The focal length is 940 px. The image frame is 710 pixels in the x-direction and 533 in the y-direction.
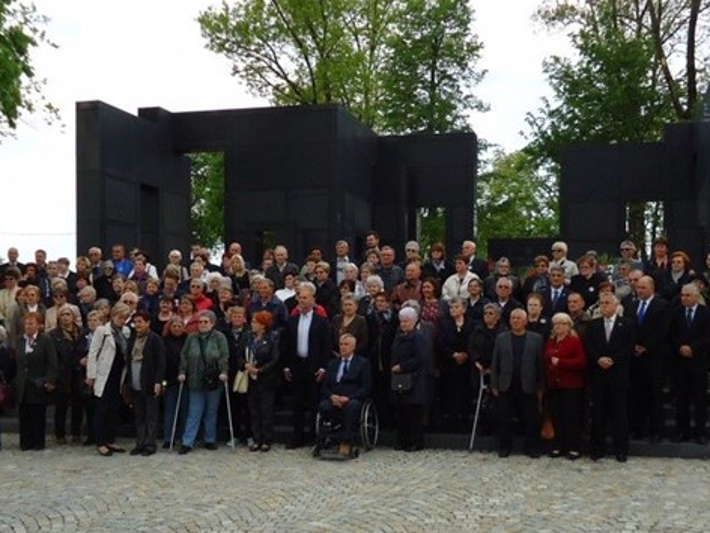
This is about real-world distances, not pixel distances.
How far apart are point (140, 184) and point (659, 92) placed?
51.4ft

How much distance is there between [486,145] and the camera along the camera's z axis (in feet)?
117

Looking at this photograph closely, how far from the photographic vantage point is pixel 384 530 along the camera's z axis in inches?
280

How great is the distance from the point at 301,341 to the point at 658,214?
67.9 ft

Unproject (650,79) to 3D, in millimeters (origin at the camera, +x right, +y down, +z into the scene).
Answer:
(8502, -5391, 27444)

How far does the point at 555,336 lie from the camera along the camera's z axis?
33.8ft

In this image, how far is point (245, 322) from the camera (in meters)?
11.5

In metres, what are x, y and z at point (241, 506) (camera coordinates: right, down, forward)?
(-0.96, 2.02, 7.91)

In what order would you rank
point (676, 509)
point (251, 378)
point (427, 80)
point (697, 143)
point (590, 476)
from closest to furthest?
point (676, 509) < point (590, 476) < point (251, 378) < point (697, 143) < point (427, 80)

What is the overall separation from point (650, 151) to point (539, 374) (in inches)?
480

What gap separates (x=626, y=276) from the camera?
11.8m

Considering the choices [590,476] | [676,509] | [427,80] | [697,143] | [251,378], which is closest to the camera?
[676,509]

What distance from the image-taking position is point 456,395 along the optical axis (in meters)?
11.2

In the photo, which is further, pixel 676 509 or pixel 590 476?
pixel 590 476

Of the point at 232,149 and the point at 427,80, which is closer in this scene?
the point at 232,149

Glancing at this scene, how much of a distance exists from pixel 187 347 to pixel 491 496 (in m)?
4.28

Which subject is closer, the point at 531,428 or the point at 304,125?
the point at 531,428

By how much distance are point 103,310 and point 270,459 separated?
2906 mm

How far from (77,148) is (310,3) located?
19859 mm

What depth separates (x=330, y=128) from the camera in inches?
780

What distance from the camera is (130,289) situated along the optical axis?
40.4 ft

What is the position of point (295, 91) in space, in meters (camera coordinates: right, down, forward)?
(-2.38, -7.02, 37.72)

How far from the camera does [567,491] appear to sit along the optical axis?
855cm
